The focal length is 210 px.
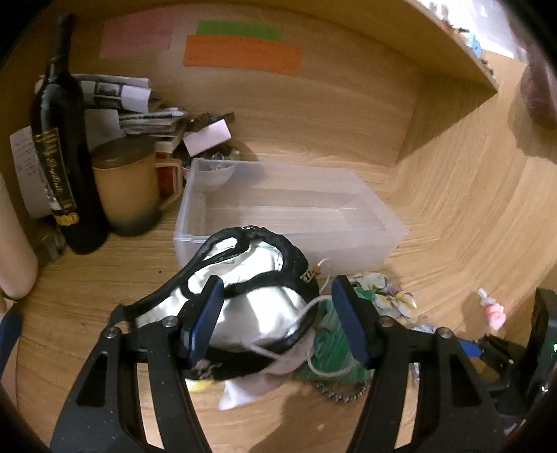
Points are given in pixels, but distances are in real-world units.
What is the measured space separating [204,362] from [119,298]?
146 mm

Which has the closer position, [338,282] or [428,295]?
[338,282]

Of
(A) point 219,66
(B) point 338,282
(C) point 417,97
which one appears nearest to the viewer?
(B) point 338,282

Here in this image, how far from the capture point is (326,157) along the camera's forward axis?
456mm

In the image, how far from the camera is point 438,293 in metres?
0.25

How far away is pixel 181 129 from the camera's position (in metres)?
0.28

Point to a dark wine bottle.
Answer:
(63, 139)

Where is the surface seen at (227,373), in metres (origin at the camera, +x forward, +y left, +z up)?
(0.099, 0.029, -0.086)

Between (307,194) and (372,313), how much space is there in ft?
0.94

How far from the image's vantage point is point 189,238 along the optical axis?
15.8 centimetres

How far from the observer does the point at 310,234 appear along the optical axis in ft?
0.62

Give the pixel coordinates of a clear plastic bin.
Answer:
(289,209)

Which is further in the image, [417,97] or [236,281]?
[417,97]

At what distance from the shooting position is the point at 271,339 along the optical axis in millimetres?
116

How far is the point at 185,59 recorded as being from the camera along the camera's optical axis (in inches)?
10.23

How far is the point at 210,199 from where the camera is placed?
31.6cm

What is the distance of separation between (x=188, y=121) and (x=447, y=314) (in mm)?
494

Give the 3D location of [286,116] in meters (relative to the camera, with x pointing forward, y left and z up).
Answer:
(0.378, -0.015, 0.209)

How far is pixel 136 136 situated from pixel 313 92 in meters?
0.32

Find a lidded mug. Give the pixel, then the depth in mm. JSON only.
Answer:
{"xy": [125, 188], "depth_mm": 195}
